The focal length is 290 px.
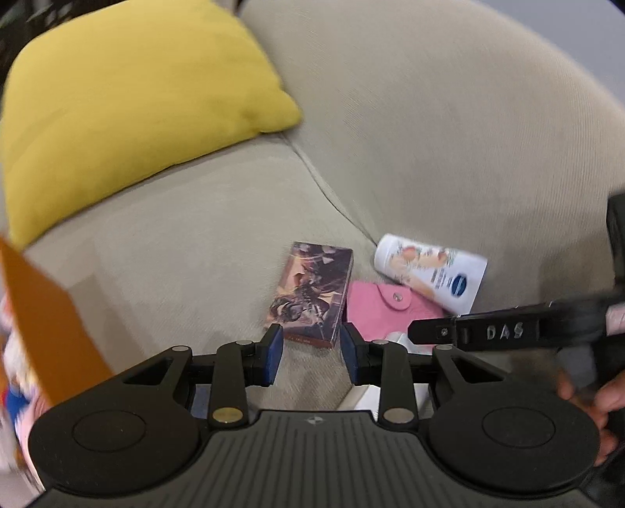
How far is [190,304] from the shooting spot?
24.3cm

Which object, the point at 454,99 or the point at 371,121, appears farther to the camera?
the point at 371,121

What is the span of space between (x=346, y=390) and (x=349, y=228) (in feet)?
0.596

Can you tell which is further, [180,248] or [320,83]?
[320,83]

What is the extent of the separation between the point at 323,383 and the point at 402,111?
0.270 metres

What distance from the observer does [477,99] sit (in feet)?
0.651

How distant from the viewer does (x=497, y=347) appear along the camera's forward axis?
0.419 feet

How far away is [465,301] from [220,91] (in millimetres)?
356

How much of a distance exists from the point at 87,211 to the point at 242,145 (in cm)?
22.7

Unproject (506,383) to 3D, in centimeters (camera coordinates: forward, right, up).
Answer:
(6.2, 5.5, -3.4)

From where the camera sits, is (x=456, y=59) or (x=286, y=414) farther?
(x=456, y=59)

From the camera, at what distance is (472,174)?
224 mm

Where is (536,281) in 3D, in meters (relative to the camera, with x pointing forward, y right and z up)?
(0.195, 0.197, -0.019)

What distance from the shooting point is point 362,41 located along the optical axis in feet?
0.862

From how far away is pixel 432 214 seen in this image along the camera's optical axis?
26.8 centimetres

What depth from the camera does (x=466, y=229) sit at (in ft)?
0.794

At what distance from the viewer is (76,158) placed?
0.235 meters

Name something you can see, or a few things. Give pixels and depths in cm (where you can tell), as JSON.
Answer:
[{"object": "sofa", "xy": [188, 250], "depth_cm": 27.0}, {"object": "card box", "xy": [313, 291], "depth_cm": 23.2}, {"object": "orange box", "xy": [47, 313]}, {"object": "white tube", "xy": [430, 274], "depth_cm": 24.6}]
